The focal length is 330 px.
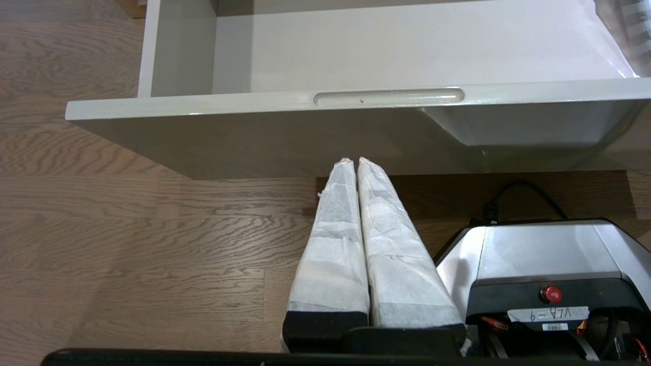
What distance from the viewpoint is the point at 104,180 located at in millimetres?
940

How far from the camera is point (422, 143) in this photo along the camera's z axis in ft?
1.134

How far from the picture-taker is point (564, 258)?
1.882ft

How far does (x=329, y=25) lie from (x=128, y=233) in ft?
2.518

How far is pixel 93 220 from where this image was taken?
3.008ft

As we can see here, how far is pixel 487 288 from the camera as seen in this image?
577 millimetres

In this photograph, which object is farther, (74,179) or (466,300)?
(74,179)

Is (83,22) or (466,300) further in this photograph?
(83,22)

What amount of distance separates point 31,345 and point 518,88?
120.8 centimetres

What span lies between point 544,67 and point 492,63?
0.077m

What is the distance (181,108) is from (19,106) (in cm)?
111.9

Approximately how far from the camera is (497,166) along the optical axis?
41.9cm

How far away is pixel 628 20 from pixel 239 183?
2.736 feet

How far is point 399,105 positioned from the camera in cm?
27.3

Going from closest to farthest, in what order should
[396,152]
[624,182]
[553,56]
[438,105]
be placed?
[438,105] → [396,152] → [553,56] → [624,182]

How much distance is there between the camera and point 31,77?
1032 millimetres

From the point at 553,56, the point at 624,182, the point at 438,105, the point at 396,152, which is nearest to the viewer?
the point at 438,105

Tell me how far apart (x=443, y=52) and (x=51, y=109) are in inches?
44.91

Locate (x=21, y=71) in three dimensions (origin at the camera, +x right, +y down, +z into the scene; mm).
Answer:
(-971, -372, 1039)

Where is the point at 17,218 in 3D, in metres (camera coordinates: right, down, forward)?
(-0.886, 0.086, 0.935)

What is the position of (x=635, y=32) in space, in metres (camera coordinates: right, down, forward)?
(0.445, -0.225, 0.474)

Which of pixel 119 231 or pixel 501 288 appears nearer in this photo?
pixel 501 288

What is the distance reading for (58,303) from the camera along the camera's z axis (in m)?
0.877
